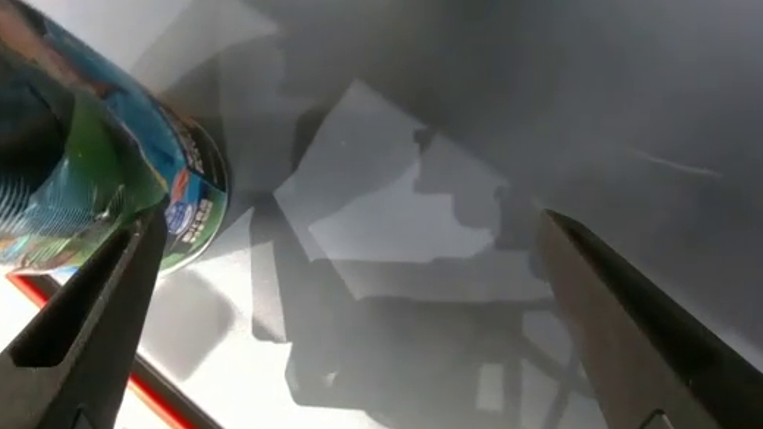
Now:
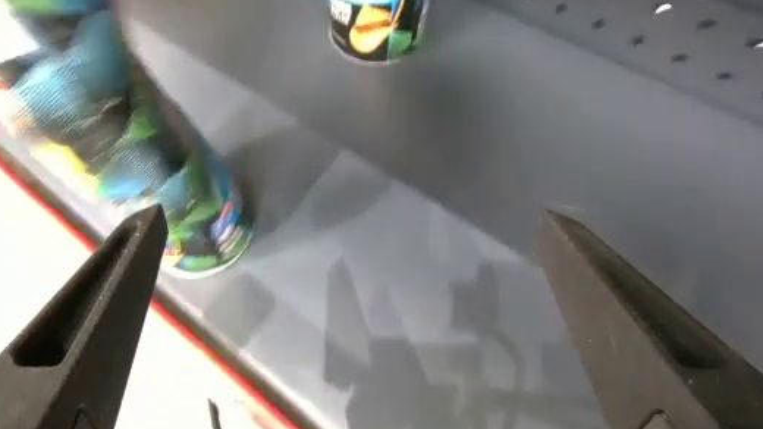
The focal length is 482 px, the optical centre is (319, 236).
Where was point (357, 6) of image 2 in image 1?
out of view
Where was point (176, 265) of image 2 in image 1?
hidden
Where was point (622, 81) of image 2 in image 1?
out of view
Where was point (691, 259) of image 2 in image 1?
out of view
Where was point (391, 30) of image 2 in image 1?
out of view
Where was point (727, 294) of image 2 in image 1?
out of view
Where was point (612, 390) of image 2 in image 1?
on the gripper
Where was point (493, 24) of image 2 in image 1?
out of view
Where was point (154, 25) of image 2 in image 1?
out of view
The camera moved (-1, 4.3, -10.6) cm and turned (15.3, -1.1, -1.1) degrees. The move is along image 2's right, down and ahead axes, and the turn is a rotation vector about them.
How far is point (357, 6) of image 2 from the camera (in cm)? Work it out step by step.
In image 1: out of view, so can't triangulate
Estimated depth ≈ 30.2 cm
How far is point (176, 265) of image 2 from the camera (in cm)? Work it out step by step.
In image 1: hidden, so can't triangulate
Estimated depth ≈ 28.6 cm
